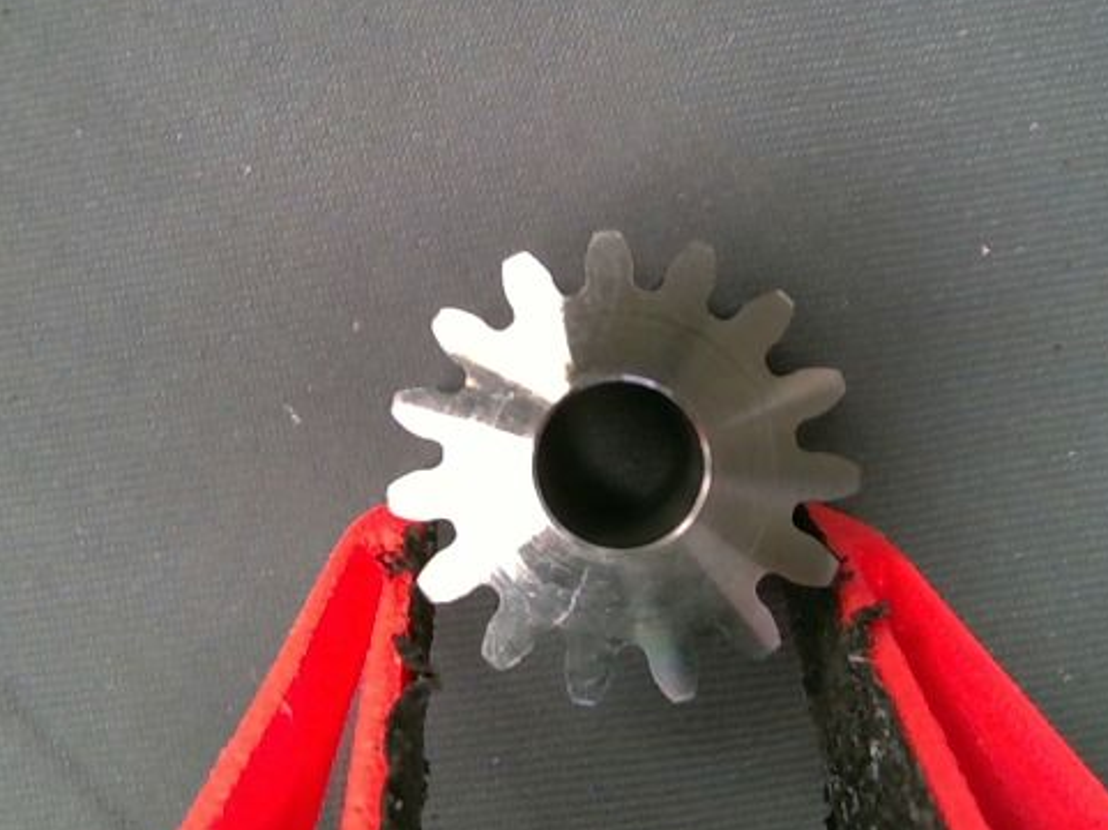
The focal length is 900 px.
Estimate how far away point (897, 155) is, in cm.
10.3
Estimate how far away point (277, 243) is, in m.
0.107
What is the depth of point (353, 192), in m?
0.107
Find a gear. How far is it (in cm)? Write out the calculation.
Pixel: (623, 476)
Opposite edges: (510, 325), (769, 652)
Size in the image = sqrt((769 - 510)**2 + (652 - 325)**2) = 417 px
True size ~ 4.0 cm
Depth = focal length * true size / size in the image = 900 * 4.0 / 417 = 8.6 cm
